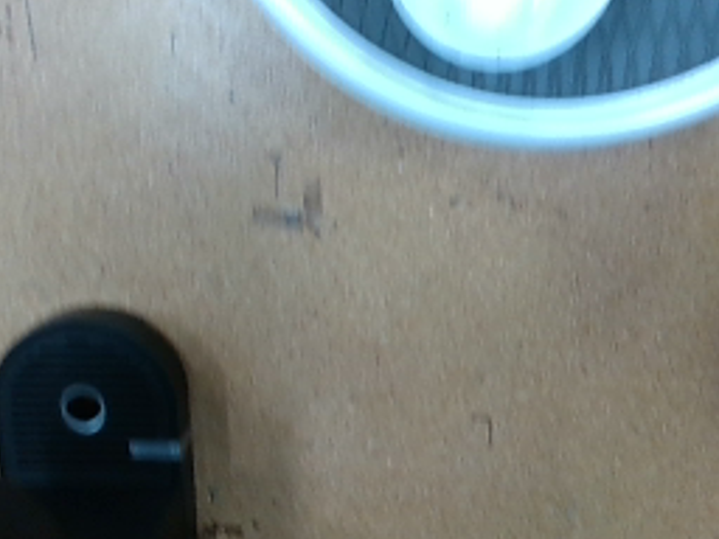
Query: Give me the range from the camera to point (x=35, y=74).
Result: 52.9 cm
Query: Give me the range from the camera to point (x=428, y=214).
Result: 53.7 cm
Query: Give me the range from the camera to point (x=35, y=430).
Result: 56.1 cm
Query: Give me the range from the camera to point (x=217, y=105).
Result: 52.6 cm
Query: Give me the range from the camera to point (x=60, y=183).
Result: 54.6 cm
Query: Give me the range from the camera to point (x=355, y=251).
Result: 54.6 cm
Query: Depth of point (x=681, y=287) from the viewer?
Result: 54.0 cm
